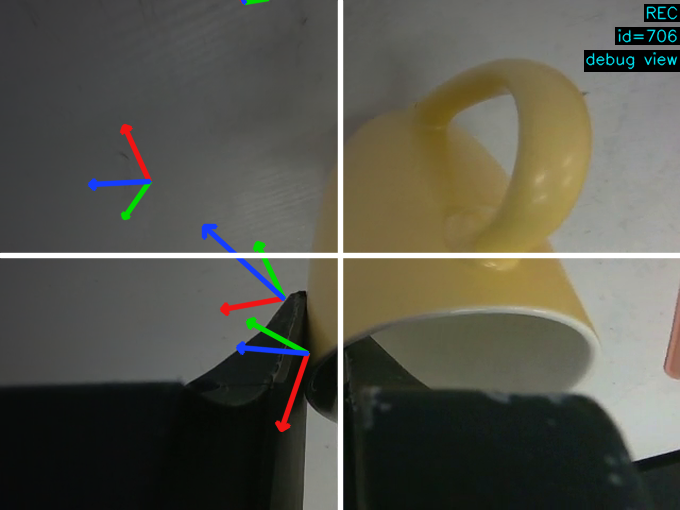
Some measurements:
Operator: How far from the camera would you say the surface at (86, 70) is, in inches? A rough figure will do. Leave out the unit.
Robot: 7
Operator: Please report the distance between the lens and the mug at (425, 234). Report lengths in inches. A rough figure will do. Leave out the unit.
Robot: 4
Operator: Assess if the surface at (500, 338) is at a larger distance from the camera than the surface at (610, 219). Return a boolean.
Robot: False
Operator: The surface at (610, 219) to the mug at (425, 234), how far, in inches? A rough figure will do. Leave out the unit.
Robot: 7
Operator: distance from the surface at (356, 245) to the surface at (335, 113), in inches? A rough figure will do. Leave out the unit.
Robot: 4
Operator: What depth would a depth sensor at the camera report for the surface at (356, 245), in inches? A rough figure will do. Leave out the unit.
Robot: 4
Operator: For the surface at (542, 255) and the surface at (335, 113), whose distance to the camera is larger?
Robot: surface at (335, 113)
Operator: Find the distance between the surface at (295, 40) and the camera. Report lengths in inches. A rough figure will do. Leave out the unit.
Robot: 7
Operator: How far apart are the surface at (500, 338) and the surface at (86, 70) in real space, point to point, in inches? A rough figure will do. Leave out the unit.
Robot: 7
